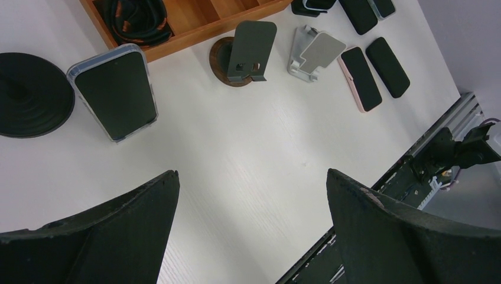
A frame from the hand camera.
how far away is the black disc at <37, 94> from the camera in this shot
Give it in metres. Leave out the unit. -> 0.333
Is the black disc at <37, 94> right of the gripper or left of it? -> left
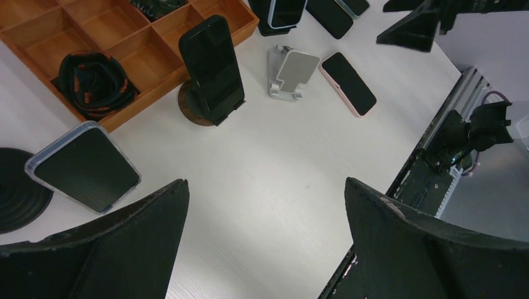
how far away is the black phone at <206, 43> from the camera in this shot
Give it in metres. Leave out the unit. -> 0.336
Is the black phone at <206, 43> right of the gripper or left of it? -> left
